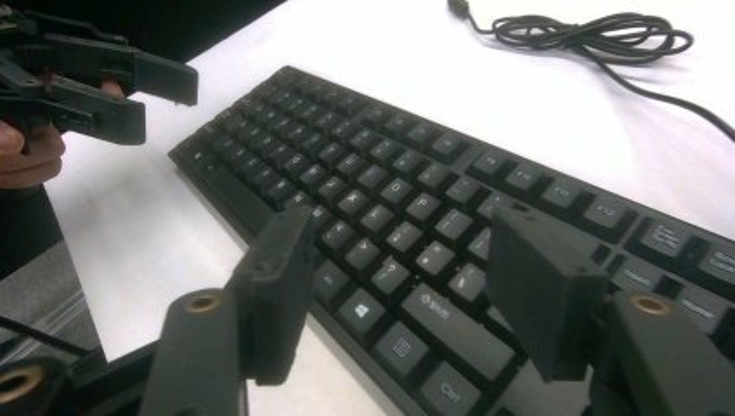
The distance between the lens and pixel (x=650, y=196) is 178 millimeters.
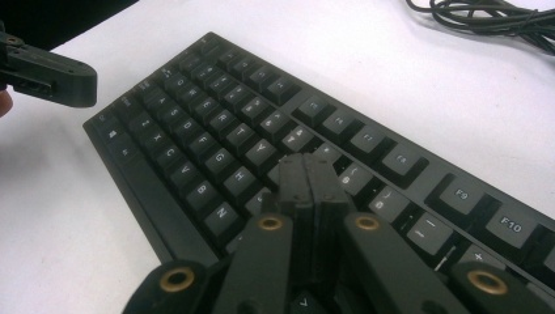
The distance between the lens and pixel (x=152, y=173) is 165 millimeters.
